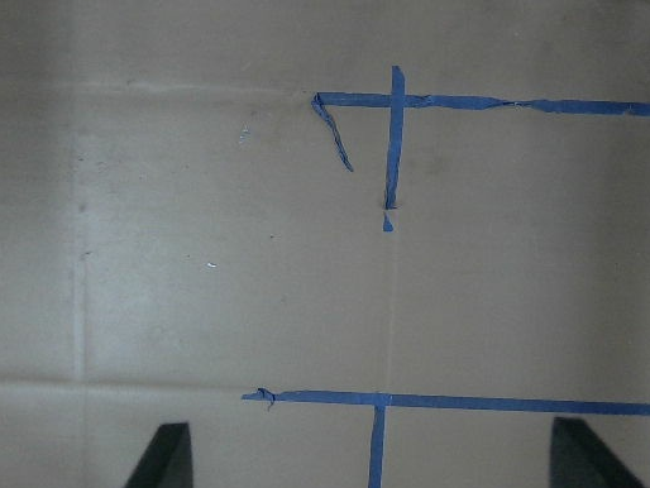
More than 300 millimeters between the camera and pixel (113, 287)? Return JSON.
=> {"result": true}
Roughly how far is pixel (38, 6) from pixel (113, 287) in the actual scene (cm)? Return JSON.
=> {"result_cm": 22}
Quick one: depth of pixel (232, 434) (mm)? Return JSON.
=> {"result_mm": 493}
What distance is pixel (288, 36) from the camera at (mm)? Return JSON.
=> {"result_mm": 444}
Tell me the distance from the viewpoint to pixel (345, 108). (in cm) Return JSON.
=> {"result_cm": 45}
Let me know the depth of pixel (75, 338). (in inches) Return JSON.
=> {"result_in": 19}
